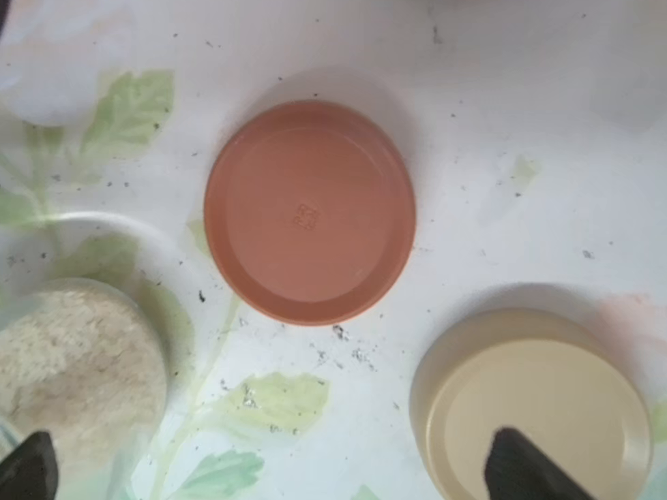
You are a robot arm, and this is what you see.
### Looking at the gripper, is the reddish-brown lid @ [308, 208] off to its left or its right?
Should be right.

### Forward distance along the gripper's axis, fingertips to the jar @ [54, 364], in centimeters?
About 5.4 cm.

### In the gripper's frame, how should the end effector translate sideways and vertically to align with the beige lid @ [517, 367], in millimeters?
You'd move 89 mm right and 42 mm down.

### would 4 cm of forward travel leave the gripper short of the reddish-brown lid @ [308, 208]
yes

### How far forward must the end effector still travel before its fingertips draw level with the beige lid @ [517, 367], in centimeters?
Close to 6.1 cm.

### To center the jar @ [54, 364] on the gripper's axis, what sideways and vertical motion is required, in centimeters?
It's 7.7 cm left and 3.5 cm down.

